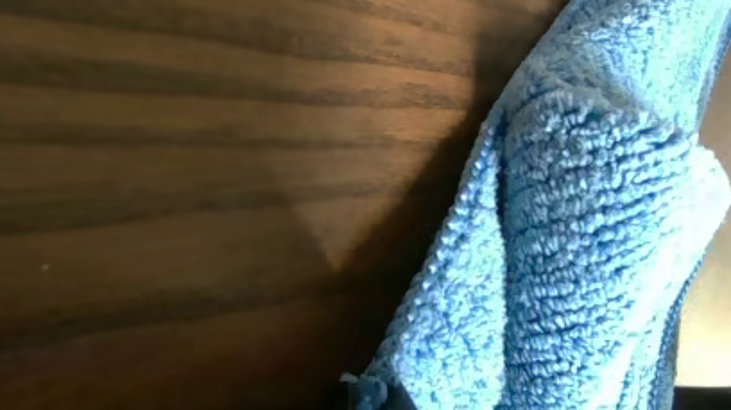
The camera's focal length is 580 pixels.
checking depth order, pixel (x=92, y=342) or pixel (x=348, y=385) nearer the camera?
Pixel (x=92, y=342)
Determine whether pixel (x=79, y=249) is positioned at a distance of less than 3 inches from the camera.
Yes
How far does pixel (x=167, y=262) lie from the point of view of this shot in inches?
Approx. 2.7 inches
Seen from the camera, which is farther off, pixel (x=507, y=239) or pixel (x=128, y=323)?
Pixel (x=507, y=239)
